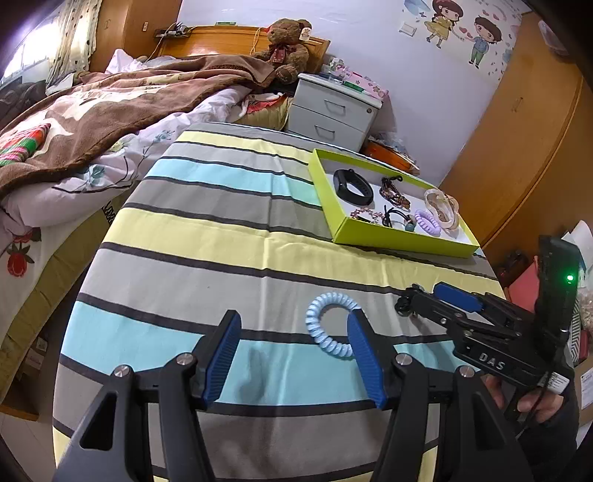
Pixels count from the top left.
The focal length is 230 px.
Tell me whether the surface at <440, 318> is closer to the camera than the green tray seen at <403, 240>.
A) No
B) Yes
B)
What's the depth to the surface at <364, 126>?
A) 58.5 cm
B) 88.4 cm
B)
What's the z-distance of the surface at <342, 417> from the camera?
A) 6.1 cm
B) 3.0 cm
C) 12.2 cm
C)
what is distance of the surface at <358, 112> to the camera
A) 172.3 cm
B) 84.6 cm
B)
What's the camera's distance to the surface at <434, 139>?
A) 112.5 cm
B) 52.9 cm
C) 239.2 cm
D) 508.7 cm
A)
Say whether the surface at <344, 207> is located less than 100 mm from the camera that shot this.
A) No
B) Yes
A)
